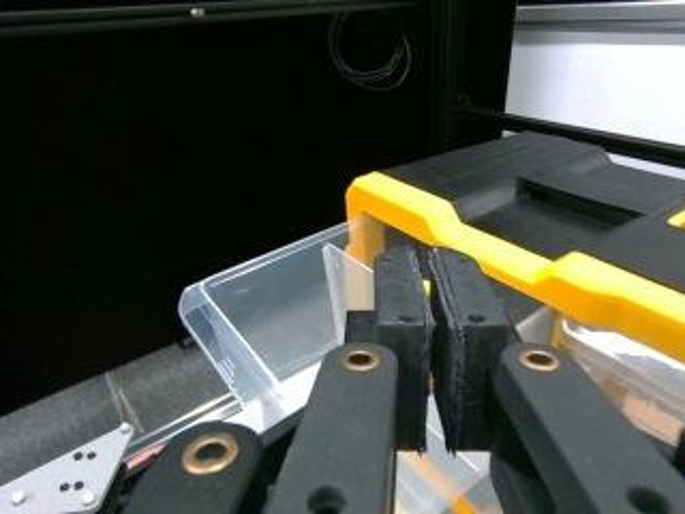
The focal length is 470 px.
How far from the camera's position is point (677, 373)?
0.447 feet

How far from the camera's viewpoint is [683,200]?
0.200m

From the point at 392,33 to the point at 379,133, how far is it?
0.306 metres

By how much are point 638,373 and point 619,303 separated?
0.025 metres

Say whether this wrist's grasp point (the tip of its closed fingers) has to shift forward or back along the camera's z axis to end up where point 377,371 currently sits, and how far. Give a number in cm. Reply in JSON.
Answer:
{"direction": "back", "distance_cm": 4.4}

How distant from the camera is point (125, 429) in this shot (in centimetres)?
30.5

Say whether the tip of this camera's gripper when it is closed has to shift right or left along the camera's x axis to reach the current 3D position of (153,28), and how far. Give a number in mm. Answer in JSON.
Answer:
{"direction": "left", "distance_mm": 449}

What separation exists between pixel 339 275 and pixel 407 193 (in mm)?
56

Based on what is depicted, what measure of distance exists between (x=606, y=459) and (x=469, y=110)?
1.491 m

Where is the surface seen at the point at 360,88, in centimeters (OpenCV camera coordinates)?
(6.0, -52.0, 143.8)

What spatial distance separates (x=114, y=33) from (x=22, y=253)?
568 millimetres

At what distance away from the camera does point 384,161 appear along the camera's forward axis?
159.4cm

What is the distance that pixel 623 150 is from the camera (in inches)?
40.26

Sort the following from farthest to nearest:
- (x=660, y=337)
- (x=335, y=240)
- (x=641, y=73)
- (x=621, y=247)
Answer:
(x=641, y=73)
(x=335, y=240)
(x=621, y=247)
(x=660, y=337)

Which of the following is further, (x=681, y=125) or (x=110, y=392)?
(x=110, y=392)

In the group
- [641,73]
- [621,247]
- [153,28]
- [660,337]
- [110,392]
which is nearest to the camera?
[660,337]

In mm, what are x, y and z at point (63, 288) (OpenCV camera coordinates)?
(-721, 81, 1265)

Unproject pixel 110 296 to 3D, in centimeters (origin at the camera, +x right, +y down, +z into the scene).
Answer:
(-63.8, 11.0, 134.0)

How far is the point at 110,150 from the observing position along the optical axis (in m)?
1.173

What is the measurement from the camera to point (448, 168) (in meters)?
0.261

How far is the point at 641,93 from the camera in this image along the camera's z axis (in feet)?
3.946

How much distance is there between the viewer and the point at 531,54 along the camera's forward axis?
1.445 meters

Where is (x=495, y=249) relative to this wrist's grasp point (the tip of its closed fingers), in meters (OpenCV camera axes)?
(0.046, -0.010, 0.078)

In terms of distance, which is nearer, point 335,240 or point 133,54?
point 335,240

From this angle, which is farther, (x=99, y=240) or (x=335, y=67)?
(x=335, y=67)

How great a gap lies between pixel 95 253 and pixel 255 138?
1.717ft

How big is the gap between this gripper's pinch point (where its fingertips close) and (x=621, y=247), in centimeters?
10.4
